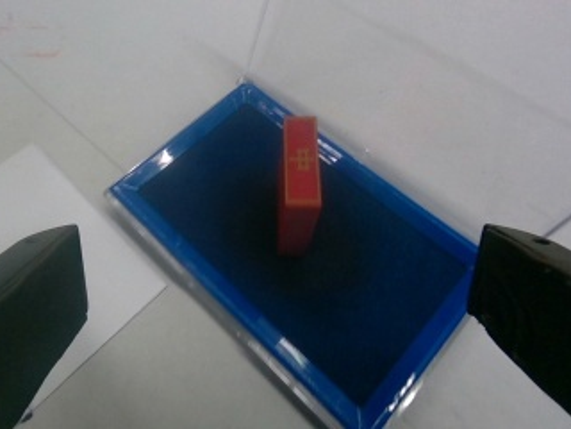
[request] Width of the small red stamp block please. Measure in millimetres.
[reply] 12 mm
[request] Q: distance between the small red stamp block seen at (300, 192) and the blue tray seen at (350, 310) (millimetres)?
[reply] 53 mm
[request] Looking at this photo, what's the depth of the small red stamp block (millimetres)?
[reply] 113 mm
[request] In this picture, how far from the camera is the blue tray (millimetres)?
[reply] 138 mm
